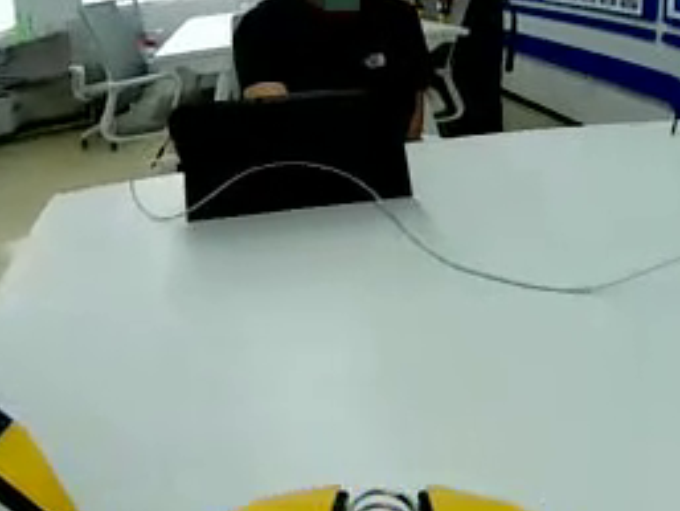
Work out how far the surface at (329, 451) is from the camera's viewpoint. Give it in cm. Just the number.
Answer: 27.4
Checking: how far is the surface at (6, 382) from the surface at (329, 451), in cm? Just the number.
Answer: 22.8
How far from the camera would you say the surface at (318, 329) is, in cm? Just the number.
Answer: 36.9
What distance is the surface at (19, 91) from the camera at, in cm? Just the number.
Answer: 384.3
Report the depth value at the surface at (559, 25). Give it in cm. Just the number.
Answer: 310.4
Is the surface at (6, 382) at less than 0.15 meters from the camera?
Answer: nope
